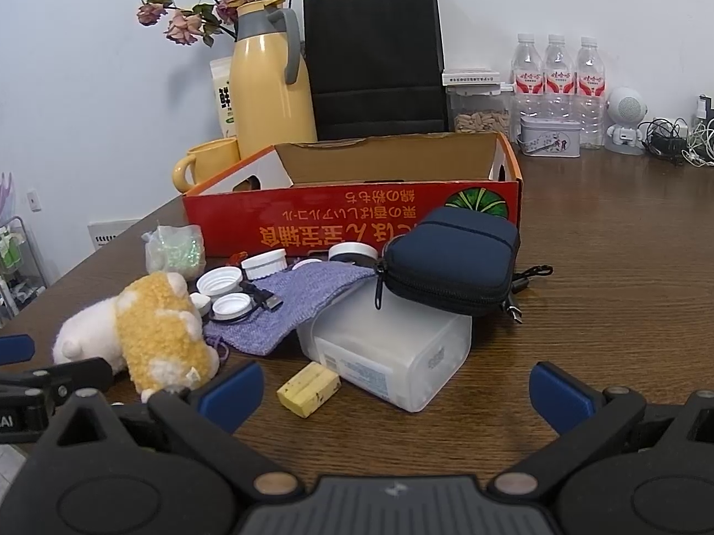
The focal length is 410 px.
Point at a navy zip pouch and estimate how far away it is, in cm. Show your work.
Position in the image: (456, 261)
Endpoints: (383, 253), (514, 266)
Size in pixels = √((514 − 383)² + (266 − 253)²) = 132 px
Physical size ≈ 7.3 cm
Depth = focal length × physical size / size in pixels = 410 × 7.3 / 132 = 22.7 cm
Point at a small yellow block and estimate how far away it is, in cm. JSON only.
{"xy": [306, 390], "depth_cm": 21.5}
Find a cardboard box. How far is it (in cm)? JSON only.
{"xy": [303, 199], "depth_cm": 34.9}
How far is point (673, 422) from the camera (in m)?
0.068
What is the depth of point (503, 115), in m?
0.659
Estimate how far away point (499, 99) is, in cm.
64.4
